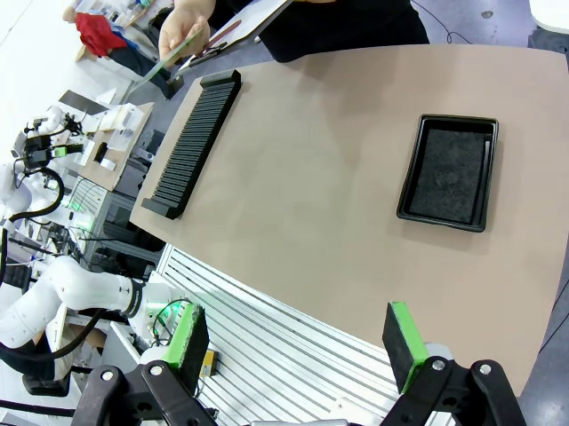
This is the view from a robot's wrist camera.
**Report the point-to-point distance between pixel (x=185, y=394) and pixel (x=148, y=138).
(A) 255 centimetres (B) 400 centimetres**
A

**how far apart pixel (x=116, y=86) and pixel (x=323, y=94)
(A) 523 centimetres (B) 996 centimetres (C) 1896 centimetres**
A

**What distance is pixel (x=116, y=86) from the camera at?
(A) 313 centimetres (B) 215 centimetres (C) 454 centimetres (D) 659 centimetres**
C

